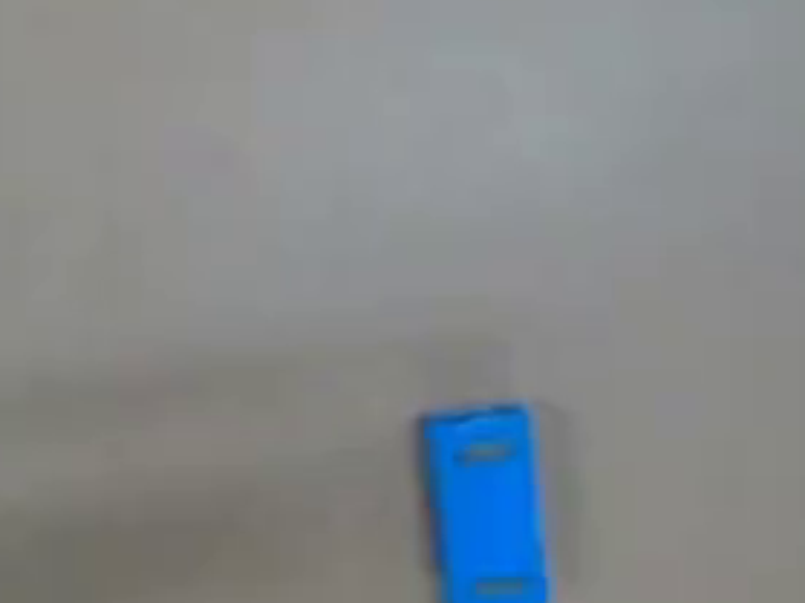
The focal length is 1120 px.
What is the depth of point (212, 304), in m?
0.611
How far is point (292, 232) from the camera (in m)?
0.607
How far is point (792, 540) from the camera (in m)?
0.612
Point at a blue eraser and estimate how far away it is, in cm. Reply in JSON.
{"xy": [480, 451], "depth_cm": 58.1}
